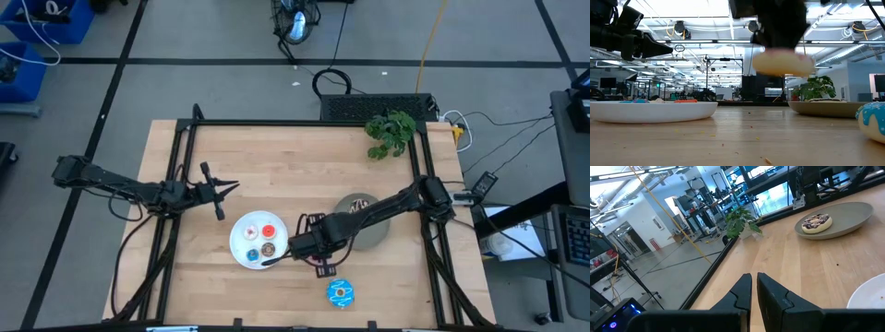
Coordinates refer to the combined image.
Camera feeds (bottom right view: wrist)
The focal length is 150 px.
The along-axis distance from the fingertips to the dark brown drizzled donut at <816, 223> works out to 33.4 centimetres.
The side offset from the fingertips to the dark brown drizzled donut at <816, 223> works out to 21.4 centimetres to the right.
